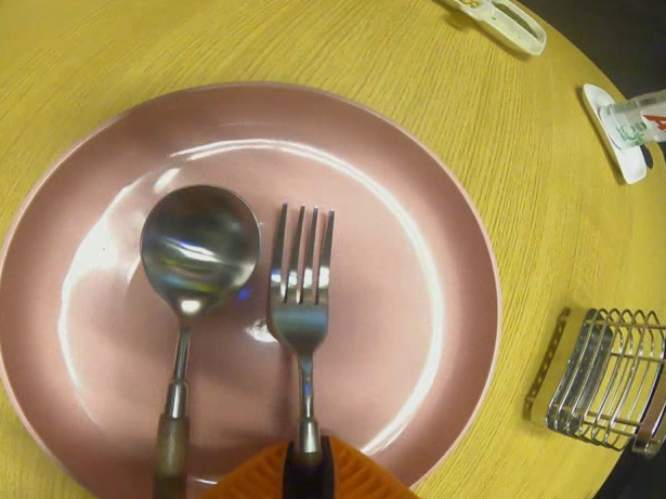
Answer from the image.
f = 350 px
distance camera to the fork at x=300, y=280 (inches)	5
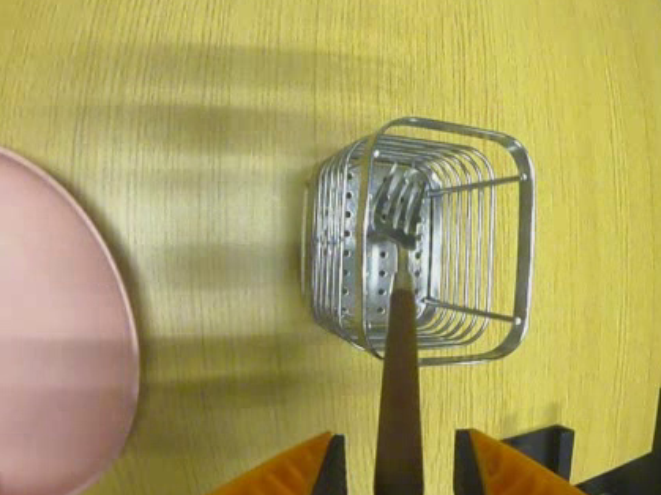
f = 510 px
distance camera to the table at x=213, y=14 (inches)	10
